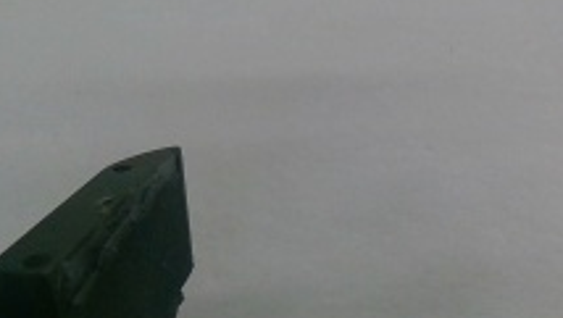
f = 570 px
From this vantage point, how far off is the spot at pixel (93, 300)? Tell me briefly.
From the lens, the spot at pixel (93, 300) is about 6.8 cm away.
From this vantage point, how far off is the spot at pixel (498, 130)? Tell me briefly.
From the lens, the spot at pixel (498, 130) is about 14.9 cm away.
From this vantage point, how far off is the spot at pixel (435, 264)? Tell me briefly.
From the lens, the spot at pixel (435, 264) is about 12.6 cm away.
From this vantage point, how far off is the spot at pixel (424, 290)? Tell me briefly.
From the lens, the spot at pixel (424, 290) is about 12.3 cm away.
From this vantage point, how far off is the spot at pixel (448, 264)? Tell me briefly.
From the lens, the spot at pixel (448, 264) is about 12.6 cm away.
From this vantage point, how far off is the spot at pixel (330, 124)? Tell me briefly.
From the lens, the spot at pixel (330, 124) is about 14.9 cm away.
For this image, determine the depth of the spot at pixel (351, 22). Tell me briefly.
The estimated depth of the spot at pixel (351, 22) from the camera is 17.2 cm.
